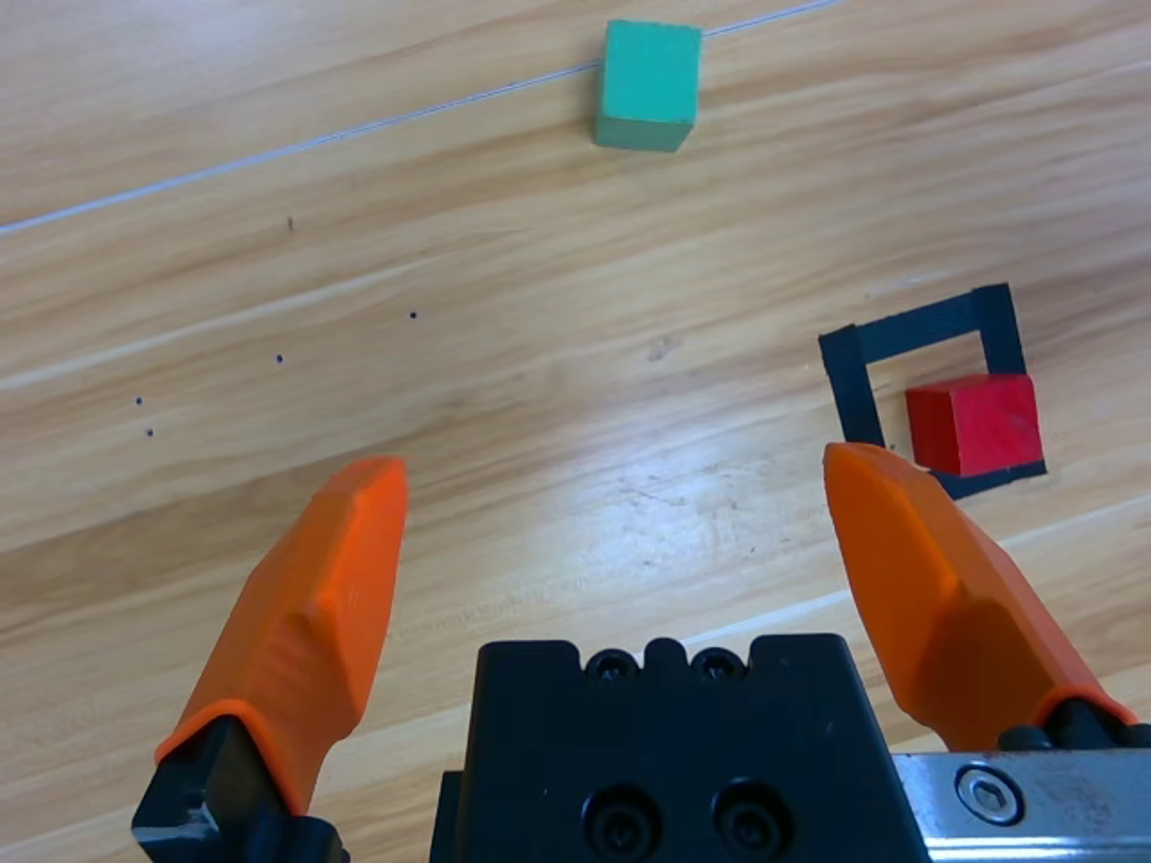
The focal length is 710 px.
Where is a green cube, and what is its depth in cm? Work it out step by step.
Pixel: (650, 80)
Opposite edges: (601, 81), (696, 91)
Span in the image = sqrt((696 - 601)**2 + (91 - 81)**2) = 96 px
Physical span ~ 4.0 cm
Depth = focal length * physical span / span in the image = 710 * 4.0 / 96 = 29.6 cm
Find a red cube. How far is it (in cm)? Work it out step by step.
Pixel: (973, 423)
Opposite edges: (966, 378), (982, 472)
Span in the image = sqrt((982 - 966)**2 + (472 - 378)**2) = 95 px
Physical span ~ 4.4 cm
Depth = focal length * physical span / span in the image = 710 * 4.4 / 95 = 32.9 cm
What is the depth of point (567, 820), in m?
0.061
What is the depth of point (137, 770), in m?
0.349
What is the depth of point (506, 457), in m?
0.348
